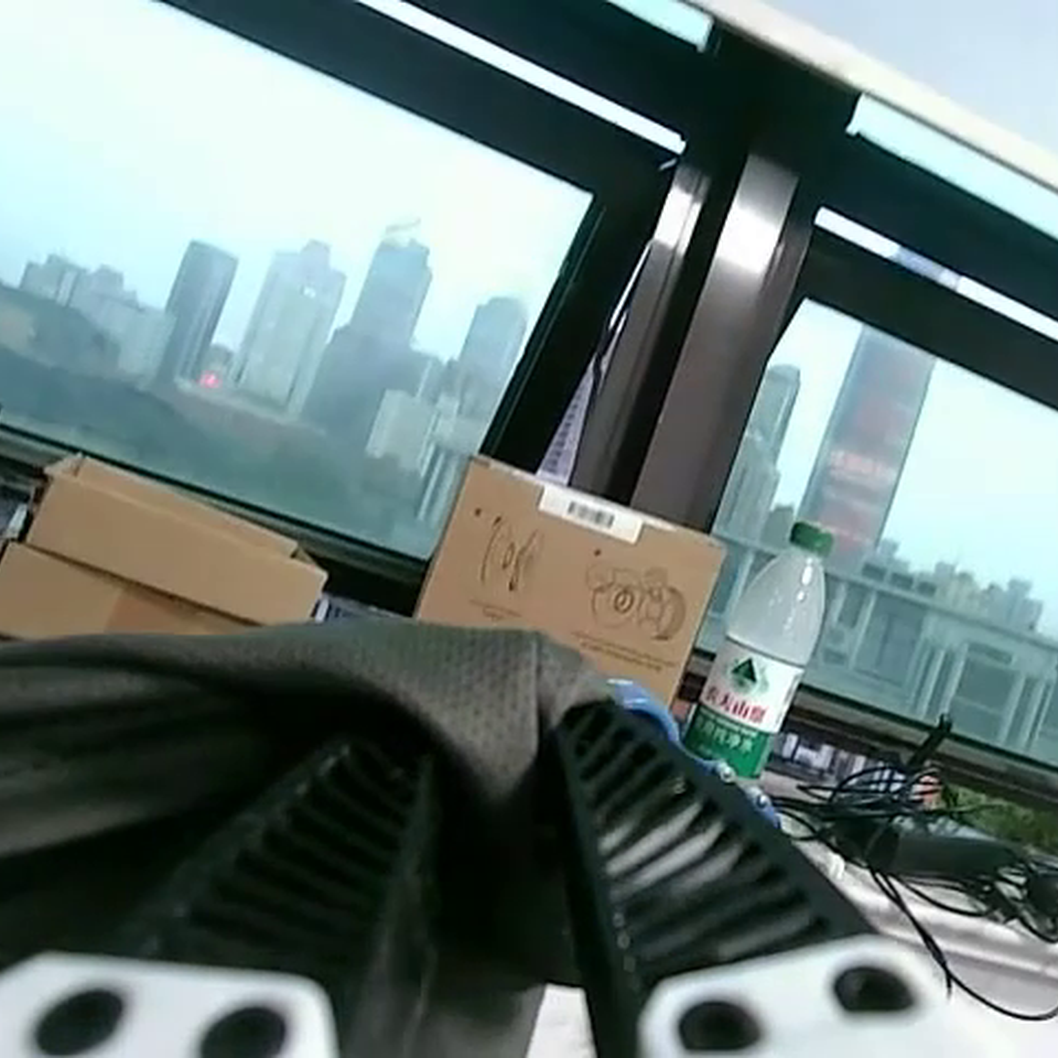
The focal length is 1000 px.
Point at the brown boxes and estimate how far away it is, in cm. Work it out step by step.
Position in the image: (563, 569)
Edge pixels: (442, 534), (700, 624)
Apparent size = √((700 - 442)² + (624 - 534)²) = 273 px
Actual size ≈ 18.6 cm
Distance = focal length × actual size / apparent size = 1000 × 18.6 / 273 = 68.1 cm
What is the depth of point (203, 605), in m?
0.597
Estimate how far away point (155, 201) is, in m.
0.829
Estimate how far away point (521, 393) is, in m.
0.853
